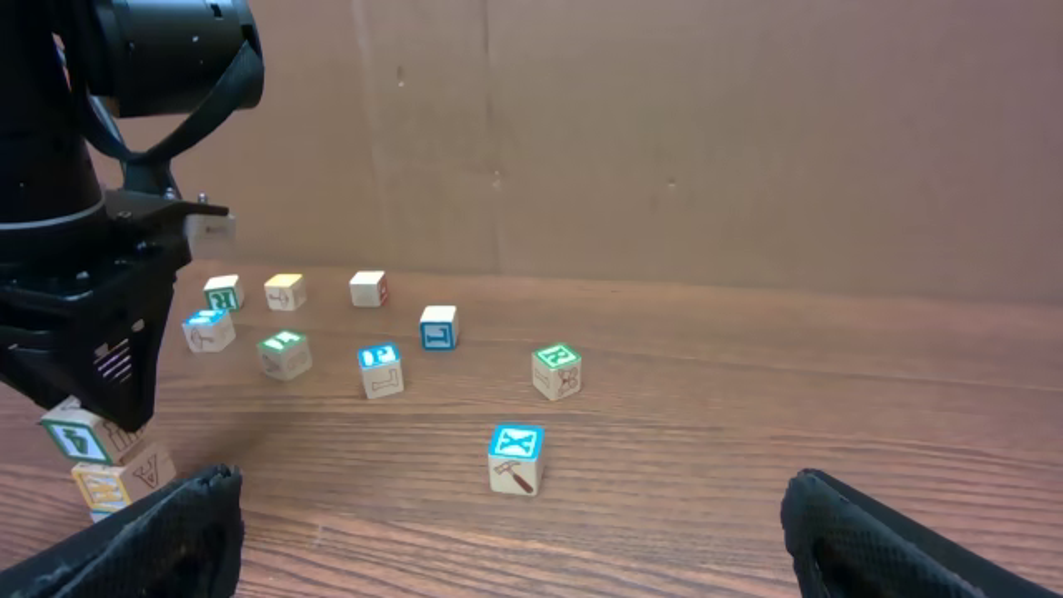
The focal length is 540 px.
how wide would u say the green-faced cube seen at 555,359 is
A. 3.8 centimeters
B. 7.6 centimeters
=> A
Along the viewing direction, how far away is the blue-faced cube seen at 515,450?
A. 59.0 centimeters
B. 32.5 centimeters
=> B
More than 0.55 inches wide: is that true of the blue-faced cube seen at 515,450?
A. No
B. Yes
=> B
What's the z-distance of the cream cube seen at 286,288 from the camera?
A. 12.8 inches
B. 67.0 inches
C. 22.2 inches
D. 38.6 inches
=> C
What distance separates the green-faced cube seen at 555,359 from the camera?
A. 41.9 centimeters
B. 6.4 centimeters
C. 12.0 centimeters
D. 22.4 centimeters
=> A
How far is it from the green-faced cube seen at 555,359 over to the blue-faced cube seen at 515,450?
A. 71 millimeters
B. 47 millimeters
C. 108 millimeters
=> C
